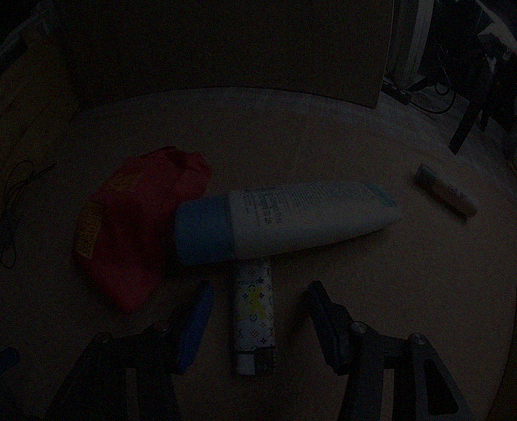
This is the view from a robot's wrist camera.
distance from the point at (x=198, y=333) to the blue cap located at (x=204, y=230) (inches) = 2.0
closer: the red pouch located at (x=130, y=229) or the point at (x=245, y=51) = red pouch located at (x=130, y=229)
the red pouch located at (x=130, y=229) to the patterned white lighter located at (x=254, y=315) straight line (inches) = 3.5
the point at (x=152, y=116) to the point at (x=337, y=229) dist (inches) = 10.5
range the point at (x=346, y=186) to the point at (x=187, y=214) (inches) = 3.9
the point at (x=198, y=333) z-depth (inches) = 3.3
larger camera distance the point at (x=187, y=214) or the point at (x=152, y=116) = point at (x=152, y=116)
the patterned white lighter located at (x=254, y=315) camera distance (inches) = 4.3
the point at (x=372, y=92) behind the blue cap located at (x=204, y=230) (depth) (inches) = 3.6
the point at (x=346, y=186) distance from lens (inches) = 5.1
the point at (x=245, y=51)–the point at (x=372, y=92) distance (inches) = 6.2
